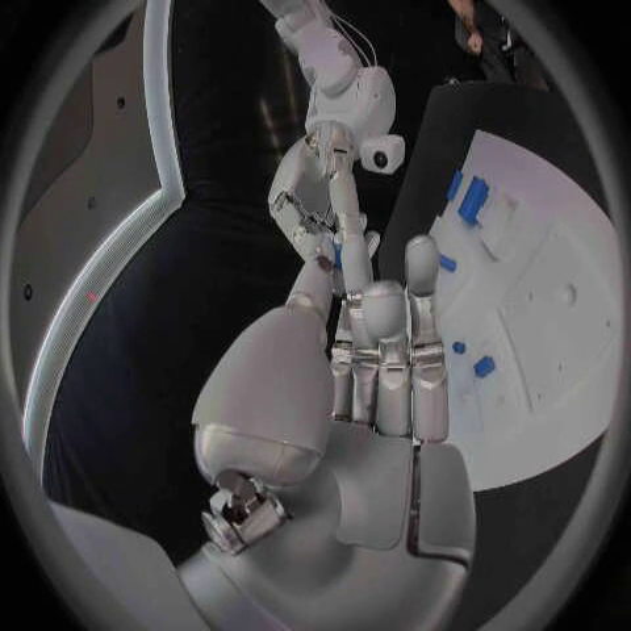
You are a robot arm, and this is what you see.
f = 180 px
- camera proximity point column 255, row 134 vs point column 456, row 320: Point column 456, row 320
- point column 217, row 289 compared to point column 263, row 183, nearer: Point column 217, row 289
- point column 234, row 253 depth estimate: 1.043 m
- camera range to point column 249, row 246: 1.089 m
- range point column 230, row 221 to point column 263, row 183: 0.324 m
